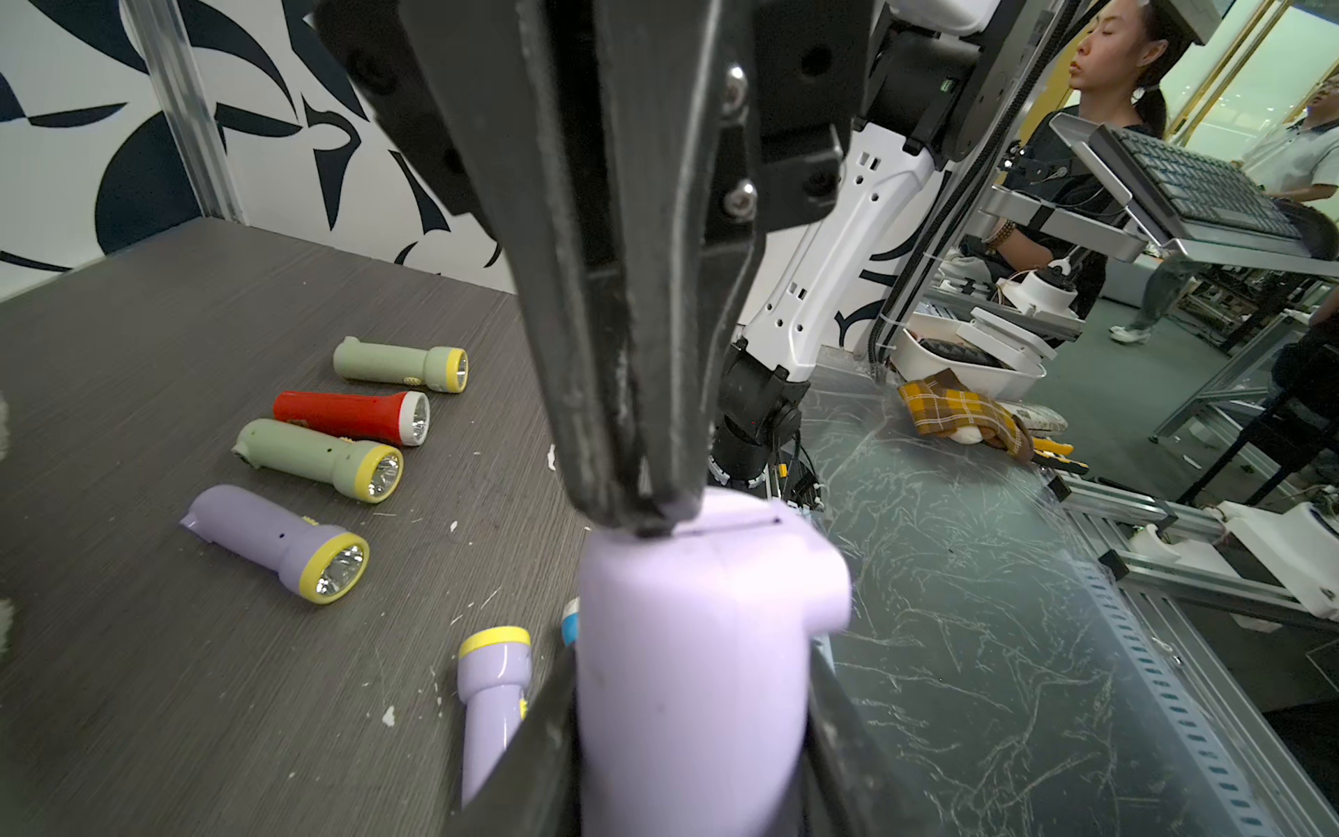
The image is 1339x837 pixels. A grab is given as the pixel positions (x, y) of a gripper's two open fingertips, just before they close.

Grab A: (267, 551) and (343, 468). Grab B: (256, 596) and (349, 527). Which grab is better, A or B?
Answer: B

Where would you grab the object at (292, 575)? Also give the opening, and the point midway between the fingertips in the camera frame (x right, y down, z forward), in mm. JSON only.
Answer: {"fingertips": [[240, 594], [318, 514]], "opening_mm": 67, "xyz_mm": [-296, 103, 346]}

